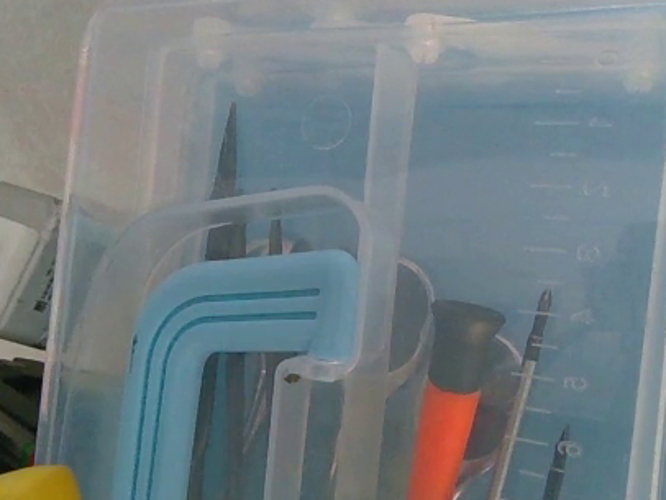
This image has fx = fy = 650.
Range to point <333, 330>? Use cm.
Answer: 12 centimeters
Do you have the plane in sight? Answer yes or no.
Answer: no
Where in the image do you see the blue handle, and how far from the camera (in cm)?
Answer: <163, 402>, 13 centimeters
